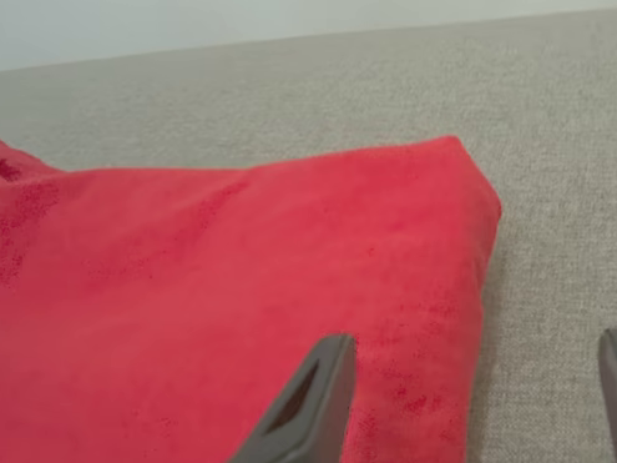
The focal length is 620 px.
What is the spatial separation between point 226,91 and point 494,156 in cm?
17.7

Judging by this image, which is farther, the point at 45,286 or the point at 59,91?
the point at 59,91

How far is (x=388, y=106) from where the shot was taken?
0.964ft

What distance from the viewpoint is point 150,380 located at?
0.16m

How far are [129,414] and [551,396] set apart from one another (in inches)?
3.99

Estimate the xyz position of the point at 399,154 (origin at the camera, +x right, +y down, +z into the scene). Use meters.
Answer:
(0.025, -0.021, 0.172)

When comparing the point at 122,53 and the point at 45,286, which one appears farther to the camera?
the point at 122,53

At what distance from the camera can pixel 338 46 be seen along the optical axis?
39.2cm

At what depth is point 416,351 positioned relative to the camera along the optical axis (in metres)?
0.13

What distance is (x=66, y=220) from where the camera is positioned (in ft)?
0.70

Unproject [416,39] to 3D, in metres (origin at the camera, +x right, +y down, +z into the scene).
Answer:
(0.063, -0.111, 0.370)

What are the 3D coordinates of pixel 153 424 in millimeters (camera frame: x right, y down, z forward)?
(-34, 44, 149)

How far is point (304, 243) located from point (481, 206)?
0.155 ft

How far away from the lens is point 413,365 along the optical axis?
0.428 ft

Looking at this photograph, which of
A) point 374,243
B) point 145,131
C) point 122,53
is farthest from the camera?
point 122,53

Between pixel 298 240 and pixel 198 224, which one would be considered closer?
pixel 298 240

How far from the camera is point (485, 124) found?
25.4 centimetres

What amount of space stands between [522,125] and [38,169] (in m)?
0.18

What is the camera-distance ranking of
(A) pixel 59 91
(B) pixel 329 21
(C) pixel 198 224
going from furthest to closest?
(B) pixel 329 21, (A) pixel 59 91, (C) pixel 198 224

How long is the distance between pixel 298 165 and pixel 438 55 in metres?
0.18

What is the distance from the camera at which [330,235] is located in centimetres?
16.5

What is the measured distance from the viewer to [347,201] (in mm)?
169

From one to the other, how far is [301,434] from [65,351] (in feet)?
0.34
